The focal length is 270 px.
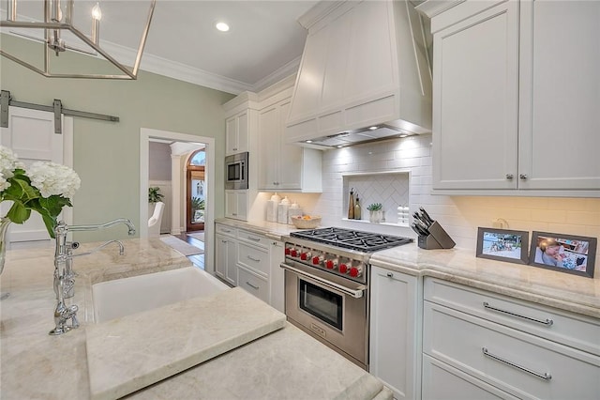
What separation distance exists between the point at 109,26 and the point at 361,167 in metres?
2.86

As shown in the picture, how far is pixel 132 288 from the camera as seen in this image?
158cm

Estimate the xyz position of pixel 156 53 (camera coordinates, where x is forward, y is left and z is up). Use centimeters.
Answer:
(318, 168, 171)

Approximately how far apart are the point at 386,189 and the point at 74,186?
2.28 metres

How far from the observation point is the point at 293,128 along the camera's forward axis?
102 inches

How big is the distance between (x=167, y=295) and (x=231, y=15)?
2422 mm

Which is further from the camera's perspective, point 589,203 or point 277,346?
point 589,203

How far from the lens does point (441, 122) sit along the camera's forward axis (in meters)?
1.76

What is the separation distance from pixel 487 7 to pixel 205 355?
2.18 meters

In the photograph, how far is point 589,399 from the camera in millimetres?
1124

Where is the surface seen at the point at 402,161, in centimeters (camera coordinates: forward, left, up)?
(237, -89, 34)

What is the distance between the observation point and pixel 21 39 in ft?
8.73

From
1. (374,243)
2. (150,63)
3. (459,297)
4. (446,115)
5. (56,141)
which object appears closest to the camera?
(459,297)

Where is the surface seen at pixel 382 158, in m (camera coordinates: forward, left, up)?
(2.52, -0.77, 0.39)

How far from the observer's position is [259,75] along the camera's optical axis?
3752 millimetres

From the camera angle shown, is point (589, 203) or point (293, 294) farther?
point (293, 294)

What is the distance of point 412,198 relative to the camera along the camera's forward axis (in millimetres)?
2295

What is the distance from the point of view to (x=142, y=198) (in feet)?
10.9

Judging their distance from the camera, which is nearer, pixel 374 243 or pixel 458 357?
pixel 458 357

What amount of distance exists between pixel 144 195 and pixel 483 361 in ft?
11.7

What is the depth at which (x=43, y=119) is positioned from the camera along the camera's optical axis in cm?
272

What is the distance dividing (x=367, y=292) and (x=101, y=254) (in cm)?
185

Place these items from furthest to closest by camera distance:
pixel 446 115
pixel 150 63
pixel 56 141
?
pixel 150 63
pixel 56 141
pixel 446 115
